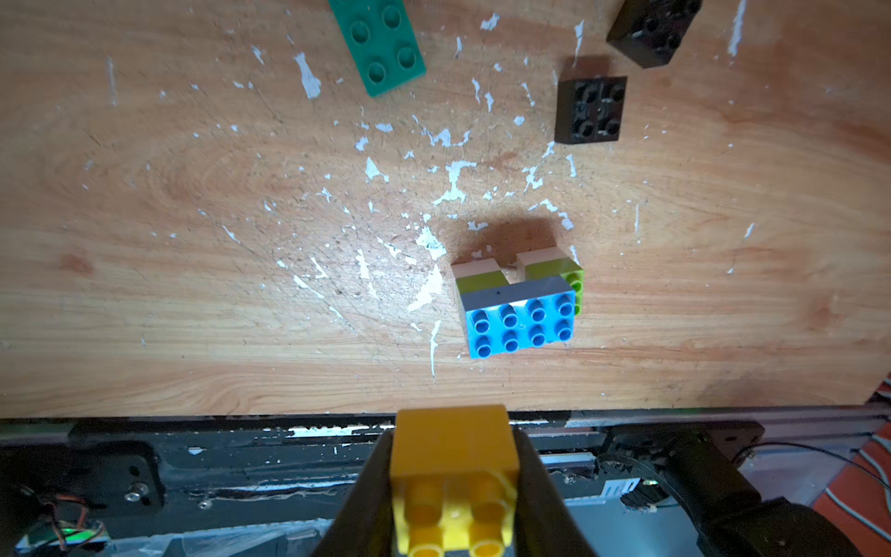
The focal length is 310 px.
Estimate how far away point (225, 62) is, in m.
0.159
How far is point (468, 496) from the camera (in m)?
0.072
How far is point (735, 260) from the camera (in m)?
0.260
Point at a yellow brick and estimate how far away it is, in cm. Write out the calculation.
Position in the image: (453, 457)
Edge pixels: (390, 481), (516, 481)
Apparent size = 516 - 390 = 126 px
True size ~ 2.9 cm
Depth = focal length * true size / apparent size = 310 * 2.9 / 126 = 7.1 cm
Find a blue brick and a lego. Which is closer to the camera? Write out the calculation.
Blue brick: pixel (533, 306), depth ~ 17.4 cm
Lego: pixel (376, 26), depth ~ 14.8 cm
Comparison: 14.8 < 17.4
Closer: lego
